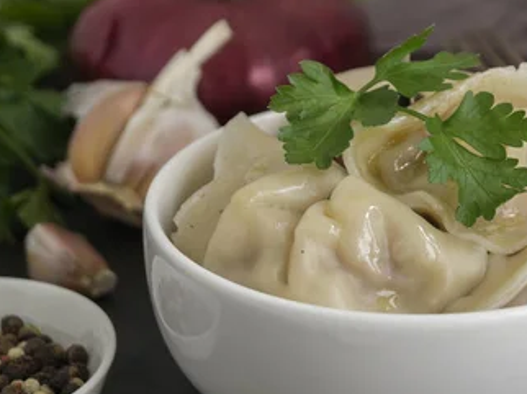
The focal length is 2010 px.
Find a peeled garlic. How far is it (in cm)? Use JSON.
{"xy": [136, 129], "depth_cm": 56.4}
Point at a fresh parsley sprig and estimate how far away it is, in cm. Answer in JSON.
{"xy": [447, 138], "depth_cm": 44.3}
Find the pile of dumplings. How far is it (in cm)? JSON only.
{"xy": [411, 214], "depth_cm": 44.1}
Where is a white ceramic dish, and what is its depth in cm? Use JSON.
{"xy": [419, 358], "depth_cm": 41.1}
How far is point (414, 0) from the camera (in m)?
0.68
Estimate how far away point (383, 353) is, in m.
0.41
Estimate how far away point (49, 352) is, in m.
0.48
